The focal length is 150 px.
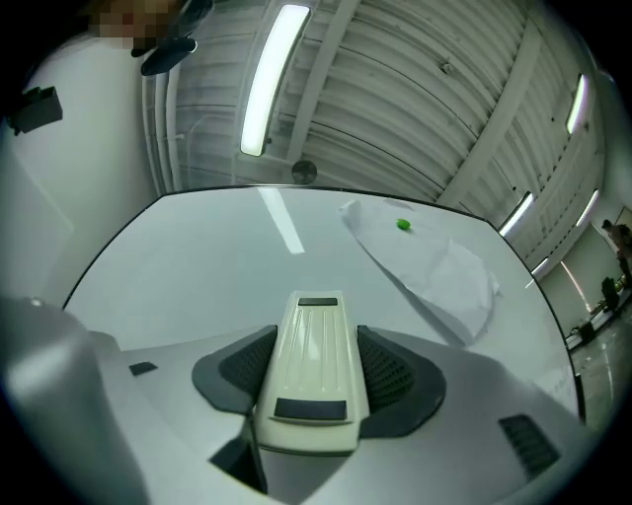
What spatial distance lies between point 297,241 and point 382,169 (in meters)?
1.58

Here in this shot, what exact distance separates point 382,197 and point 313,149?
1.27 metres

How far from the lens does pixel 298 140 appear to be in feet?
3.55

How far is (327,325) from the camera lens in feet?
0.32

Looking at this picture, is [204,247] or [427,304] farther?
[204,247]

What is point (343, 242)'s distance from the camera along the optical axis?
21.3 cm

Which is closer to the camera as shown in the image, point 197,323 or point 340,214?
point 197,323

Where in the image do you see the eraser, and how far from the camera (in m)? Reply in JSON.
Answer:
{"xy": [311, 370], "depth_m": 0.072}

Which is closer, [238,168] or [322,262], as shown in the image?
[322,262]

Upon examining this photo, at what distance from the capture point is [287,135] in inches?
46.08

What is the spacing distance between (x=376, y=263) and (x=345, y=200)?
0.18 meters

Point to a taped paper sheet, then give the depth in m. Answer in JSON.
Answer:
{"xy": [434, 271], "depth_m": 0.166}

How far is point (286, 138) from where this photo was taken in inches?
46.79

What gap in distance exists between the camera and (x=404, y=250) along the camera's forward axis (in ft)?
0.65

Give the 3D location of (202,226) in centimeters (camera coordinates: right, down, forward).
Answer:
(-20.7, -4.5, 23.2)

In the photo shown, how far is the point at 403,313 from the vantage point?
0.14 meters

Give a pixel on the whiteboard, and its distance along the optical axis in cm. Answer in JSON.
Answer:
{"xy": [197, 266], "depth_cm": 16.6}

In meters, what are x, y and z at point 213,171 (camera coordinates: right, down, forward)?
(-1.194, -0.928, 1.411)

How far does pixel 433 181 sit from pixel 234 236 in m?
2.00

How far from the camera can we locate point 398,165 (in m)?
1.31
